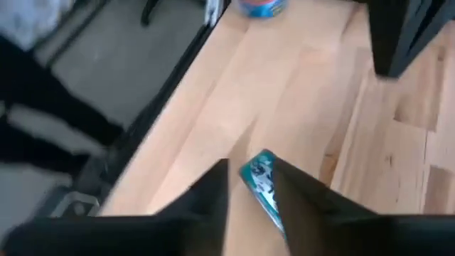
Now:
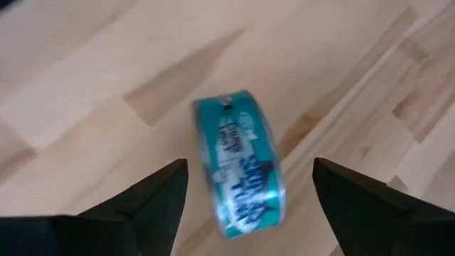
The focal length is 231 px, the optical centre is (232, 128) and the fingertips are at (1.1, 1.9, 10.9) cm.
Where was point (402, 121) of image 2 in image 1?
[406, 122]
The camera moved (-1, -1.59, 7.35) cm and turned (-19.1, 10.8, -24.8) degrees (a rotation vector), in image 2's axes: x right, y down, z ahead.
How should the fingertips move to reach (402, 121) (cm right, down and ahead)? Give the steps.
Match in image 1: (406, 122)
Lens distortion: small
Without the rotation = (406, 122) rotated by (19.1, -10.8, 24.8) degrees = (352, 109)
Parallax in x = 352 - 402 = -50 px
Pixels from centre = 352 - 232 = 120 px
Depth = (focal length * move right - pixels from centre * move ahead) / parallax = (231 * (-1) - 120 * 7.35) / (-50) = (-231 - 882) / (-50) = -1113 / (-50) = 22.3 cm
Right of the camera: about 16.6 cm
Down from the camera: about -0.7 cm
From the fingertips = (right, down, depth) - fingertips = (16.6, -0.7, 22.3) - (1.1, 1.9, 10.9) = (15.5, -2.6, 11.4) cm
Between the fingers? no
